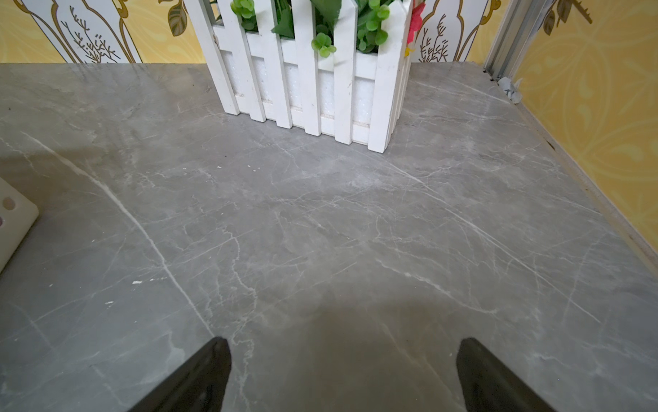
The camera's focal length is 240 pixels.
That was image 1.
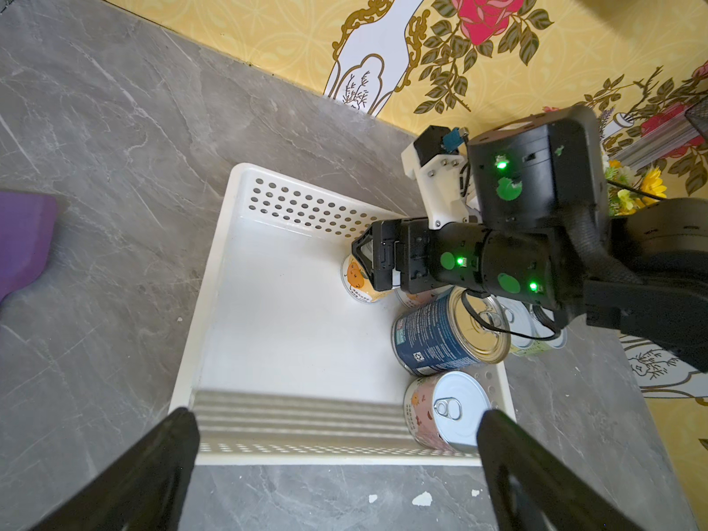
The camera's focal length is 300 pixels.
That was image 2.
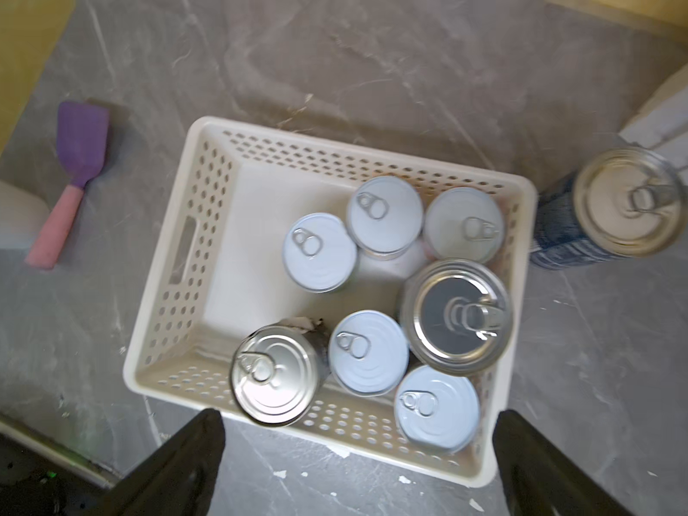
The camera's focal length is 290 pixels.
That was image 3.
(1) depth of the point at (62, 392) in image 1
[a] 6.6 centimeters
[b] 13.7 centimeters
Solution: [b]
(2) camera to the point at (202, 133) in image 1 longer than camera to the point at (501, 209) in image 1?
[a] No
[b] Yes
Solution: [b]
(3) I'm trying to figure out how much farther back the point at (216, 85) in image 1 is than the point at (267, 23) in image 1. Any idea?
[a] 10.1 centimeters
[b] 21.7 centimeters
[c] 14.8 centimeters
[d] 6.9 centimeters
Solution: [d]
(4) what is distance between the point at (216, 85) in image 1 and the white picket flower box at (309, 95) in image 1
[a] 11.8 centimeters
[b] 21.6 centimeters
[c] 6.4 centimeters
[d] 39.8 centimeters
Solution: [a]
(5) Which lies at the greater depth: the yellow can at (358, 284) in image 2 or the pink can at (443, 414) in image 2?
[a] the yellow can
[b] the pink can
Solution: [a]
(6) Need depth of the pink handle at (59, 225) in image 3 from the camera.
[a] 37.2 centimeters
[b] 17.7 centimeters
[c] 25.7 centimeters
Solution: [a]
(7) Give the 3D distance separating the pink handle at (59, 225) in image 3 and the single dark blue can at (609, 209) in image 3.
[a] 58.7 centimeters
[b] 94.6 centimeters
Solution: [a]
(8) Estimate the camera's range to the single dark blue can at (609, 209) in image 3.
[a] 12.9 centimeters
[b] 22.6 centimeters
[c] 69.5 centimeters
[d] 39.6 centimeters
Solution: [b]
